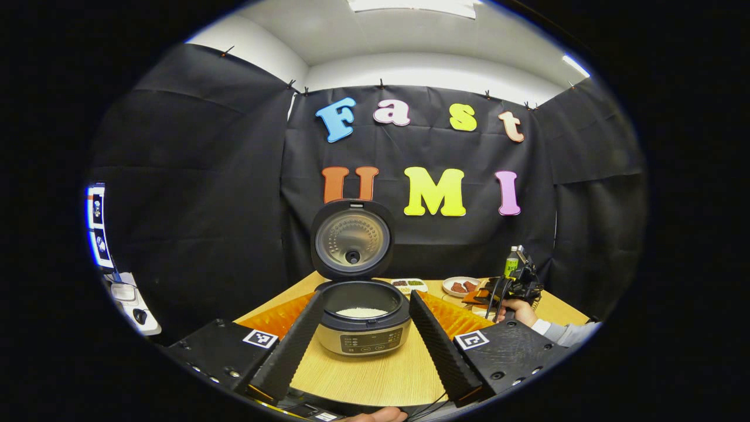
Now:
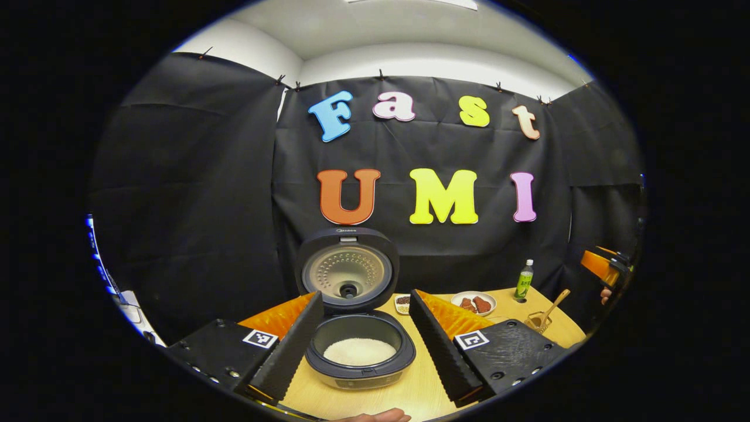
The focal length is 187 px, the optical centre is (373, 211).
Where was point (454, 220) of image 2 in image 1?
[444, 212]
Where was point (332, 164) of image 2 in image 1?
[335, 162]
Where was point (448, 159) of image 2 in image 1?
[439, 159]
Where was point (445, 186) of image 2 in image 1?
[436, 183]
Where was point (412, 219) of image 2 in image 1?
[406, 211]
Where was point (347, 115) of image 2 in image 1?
[350, 119]
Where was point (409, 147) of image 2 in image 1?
[404, 148]
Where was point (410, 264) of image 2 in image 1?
[404, 252]
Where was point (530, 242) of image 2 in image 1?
[516, 234]
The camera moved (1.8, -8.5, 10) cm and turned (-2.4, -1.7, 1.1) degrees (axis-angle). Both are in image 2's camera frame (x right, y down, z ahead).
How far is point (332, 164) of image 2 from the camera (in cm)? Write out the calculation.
In image 1: (335, 162)
Lens distortion: too large to triangulate
Depth ≈ 87.0 cm
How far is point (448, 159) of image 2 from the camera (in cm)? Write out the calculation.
In image 1: (439, 159)
Lens distortion: too large to triangulate
Depth ≈ 81.5 cm
